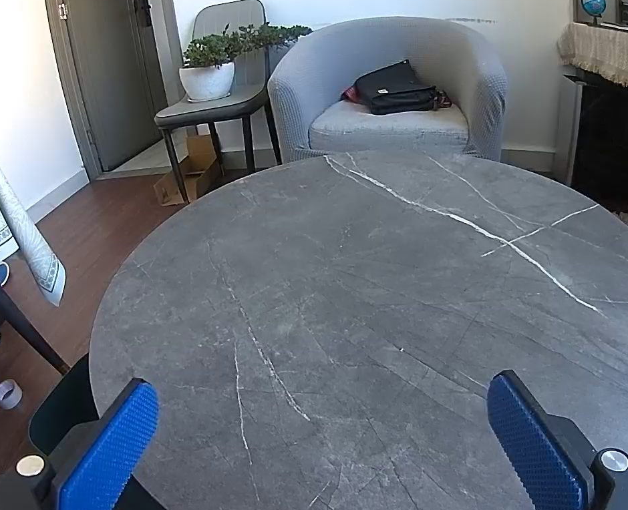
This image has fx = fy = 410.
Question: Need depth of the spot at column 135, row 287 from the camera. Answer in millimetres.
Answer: 325mm.

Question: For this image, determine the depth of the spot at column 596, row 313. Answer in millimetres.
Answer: 232mm.

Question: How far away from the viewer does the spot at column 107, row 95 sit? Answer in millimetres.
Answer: 2254mm.

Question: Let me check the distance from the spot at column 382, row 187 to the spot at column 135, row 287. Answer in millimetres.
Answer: 266mm.

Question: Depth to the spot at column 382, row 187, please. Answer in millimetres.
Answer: 429mm.

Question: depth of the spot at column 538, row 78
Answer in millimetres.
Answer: 1426mm.

